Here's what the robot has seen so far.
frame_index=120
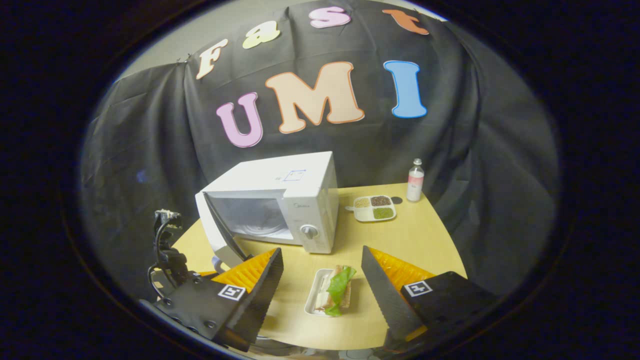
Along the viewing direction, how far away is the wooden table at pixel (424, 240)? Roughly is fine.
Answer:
Roughly 38 cm
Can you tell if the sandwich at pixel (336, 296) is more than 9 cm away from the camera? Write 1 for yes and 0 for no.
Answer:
1
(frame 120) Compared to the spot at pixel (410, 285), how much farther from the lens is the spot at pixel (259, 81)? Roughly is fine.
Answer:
Roughly 46 cm
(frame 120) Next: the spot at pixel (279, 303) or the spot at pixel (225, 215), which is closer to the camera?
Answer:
The spot at pixel (279, 303)
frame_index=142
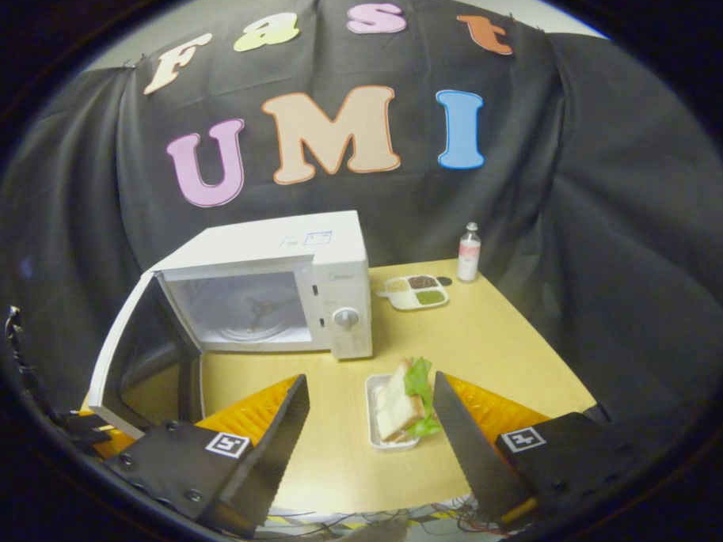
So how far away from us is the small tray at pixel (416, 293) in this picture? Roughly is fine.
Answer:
Roughly 66 cm
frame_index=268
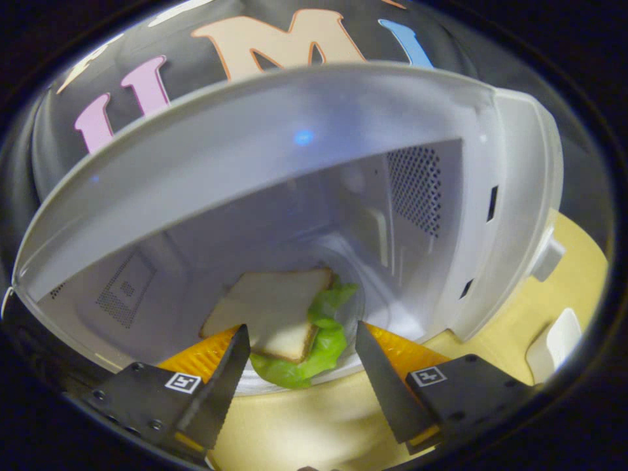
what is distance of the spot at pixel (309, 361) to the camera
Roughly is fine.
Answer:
Roughly 12 cm
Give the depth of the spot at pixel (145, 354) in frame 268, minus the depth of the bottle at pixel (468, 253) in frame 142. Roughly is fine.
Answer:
-53 cm
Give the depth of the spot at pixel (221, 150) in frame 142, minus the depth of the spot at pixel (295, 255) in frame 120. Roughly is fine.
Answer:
13 cm
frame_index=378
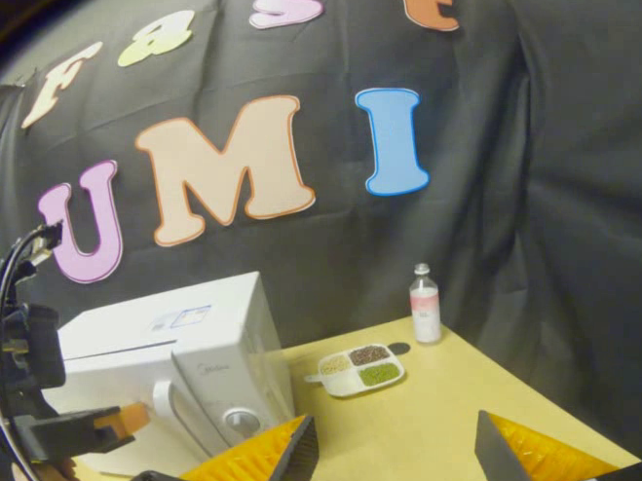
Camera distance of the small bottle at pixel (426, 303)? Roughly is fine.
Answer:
Roughly 57 cm
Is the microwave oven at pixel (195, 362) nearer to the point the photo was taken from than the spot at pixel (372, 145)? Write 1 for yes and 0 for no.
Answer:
1
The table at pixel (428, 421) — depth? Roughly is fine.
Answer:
Roughly 37 cm
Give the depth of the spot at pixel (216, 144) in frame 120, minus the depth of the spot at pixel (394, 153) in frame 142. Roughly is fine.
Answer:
12 cm
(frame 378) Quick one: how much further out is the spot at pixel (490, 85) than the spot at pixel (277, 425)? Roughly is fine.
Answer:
Roughly 35 cm
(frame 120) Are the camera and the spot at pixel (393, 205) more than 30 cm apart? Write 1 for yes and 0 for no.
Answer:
1
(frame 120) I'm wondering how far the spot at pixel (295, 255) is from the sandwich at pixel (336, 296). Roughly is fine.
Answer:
Roughly 26 cm
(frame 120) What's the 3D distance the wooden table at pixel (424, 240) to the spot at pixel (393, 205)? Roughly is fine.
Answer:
Roughly 21 cm
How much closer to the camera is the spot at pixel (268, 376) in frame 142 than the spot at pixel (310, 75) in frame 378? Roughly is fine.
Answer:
16 cm
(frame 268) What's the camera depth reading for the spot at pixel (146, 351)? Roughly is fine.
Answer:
Roughly 13 cm
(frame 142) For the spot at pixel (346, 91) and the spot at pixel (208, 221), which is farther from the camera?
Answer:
The spot at pixel (208, 221)
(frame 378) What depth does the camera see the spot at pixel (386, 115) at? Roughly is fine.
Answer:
Roughly 64 cm
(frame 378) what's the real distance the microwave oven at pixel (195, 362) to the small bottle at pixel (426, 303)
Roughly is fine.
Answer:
Roughly 45 cm
